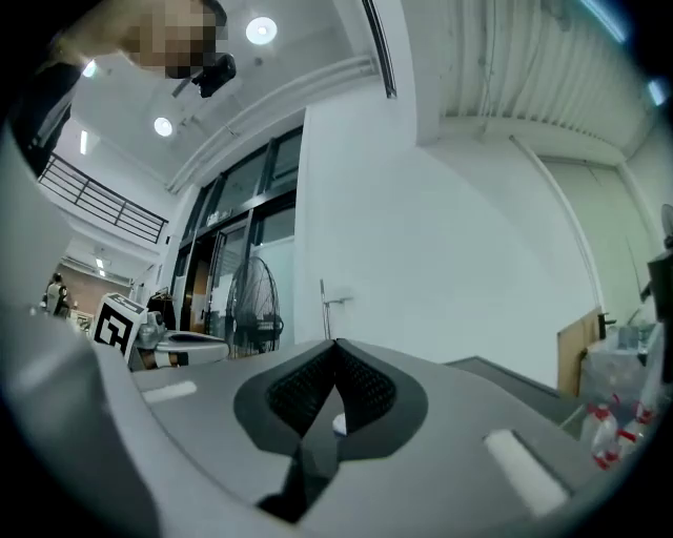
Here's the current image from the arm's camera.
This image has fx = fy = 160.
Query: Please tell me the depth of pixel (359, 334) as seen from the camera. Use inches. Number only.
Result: 35.1
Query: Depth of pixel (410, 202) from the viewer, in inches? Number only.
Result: 40.7
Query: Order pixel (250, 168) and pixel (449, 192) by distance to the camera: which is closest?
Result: pixel (449, 192)
